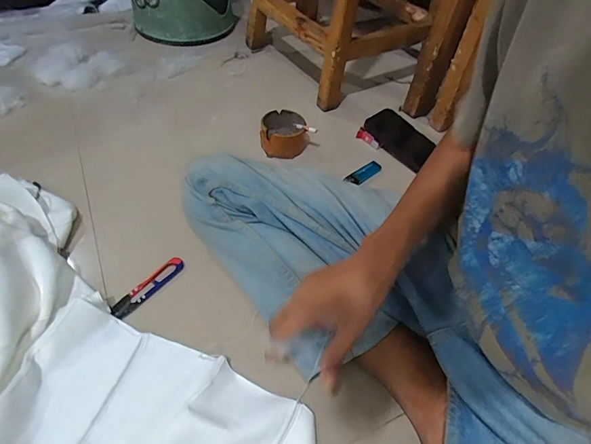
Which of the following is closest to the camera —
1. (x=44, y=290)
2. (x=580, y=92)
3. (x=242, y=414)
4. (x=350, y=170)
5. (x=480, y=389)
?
(x=580, y=92)

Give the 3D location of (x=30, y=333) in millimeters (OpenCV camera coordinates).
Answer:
(-310, 131, 446)

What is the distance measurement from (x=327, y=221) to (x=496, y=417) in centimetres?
26.2

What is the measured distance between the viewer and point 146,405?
0.418m

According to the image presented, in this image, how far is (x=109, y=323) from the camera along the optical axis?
0.467 m

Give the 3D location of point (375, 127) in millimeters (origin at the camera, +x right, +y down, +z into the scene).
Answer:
(167, -198, 798)

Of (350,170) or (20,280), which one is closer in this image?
(20,280)

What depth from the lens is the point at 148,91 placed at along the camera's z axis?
0.798 meters

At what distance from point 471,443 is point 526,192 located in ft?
0.780

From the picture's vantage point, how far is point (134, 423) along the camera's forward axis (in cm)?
40.6

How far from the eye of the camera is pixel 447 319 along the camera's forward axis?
395 mm

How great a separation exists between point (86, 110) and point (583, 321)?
885mm

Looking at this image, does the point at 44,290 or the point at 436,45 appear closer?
the point at 44,290

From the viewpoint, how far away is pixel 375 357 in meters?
0.432

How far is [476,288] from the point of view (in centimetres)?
36.0

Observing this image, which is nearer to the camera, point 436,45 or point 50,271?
point 50,271

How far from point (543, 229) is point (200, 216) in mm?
376

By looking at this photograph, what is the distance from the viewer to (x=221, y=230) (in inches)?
19.16

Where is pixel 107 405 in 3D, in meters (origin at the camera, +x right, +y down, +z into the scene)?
(-0.207, 0.202, 0.420)

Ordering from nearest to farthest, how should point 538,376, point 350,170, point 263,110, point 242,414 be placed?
point 538,376, point 242,414, point 350,170, point 263,110

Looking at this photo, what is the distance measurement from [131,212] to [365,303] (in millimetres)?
685

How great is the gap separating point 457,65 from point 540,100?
49.6 cm

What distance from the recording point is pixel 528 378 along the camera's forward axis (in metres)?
0.297
